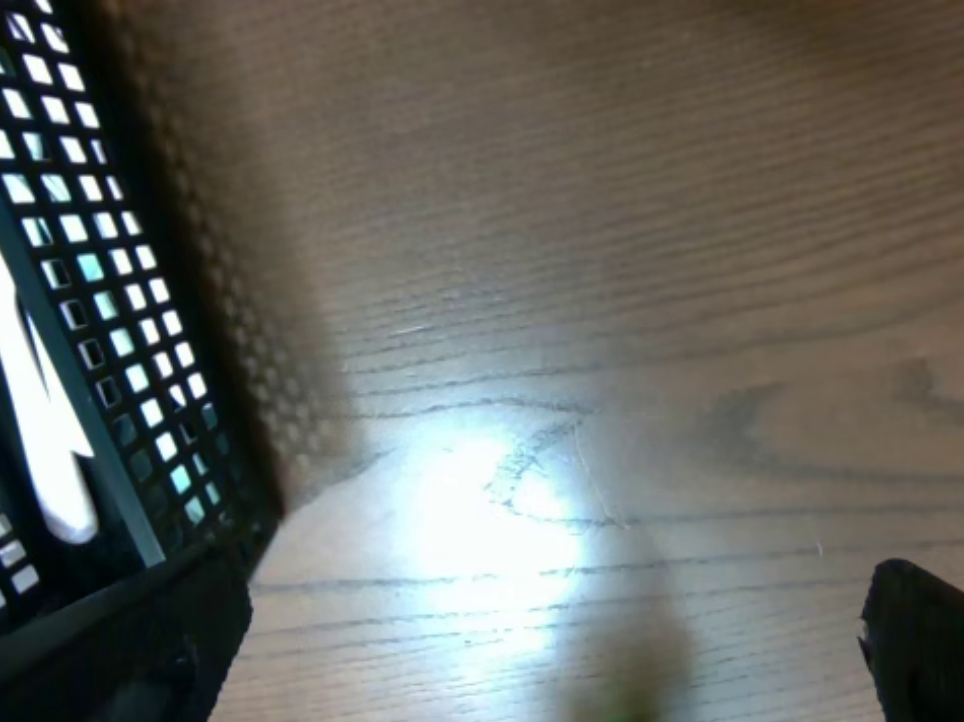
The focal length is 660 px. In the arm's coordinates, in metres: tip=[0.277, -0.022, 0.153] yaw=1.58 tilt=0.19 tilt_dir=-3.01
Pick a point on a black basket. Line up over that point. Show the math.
Black basket: at (13, 98)
Going straight down, the gripper lands at: (561, 348)
Gap right in the picture ≈ -0.157 m
Gap up in the picture ≈ 0.084 m
Picture right, in the arm's axes = (cos(yaw), sin(yaw)) = (cos(1.58), sin(1.58)) = (-0.009, 1.000)
Picture up, in the arm's axes = (-sin(yaw), cos(yaw)) = (-1.000, -0.009)
Move = gap right × picture right + gap up × picture up = -0.157 × (-0.009, 1.000) + 0.084 × (-1.000, -0.009) = (-0.083, -0.158) m
Target = tip + move = (0.277, -0.022) + (-0.083, -0.158) = (0.194, -0.180) m
Length of the move = √((-0.083)² + (-0.158)²) = 0.178 m
Lined up before moving (within 0.02 m)? 0.178 ≥ 0.02, so no
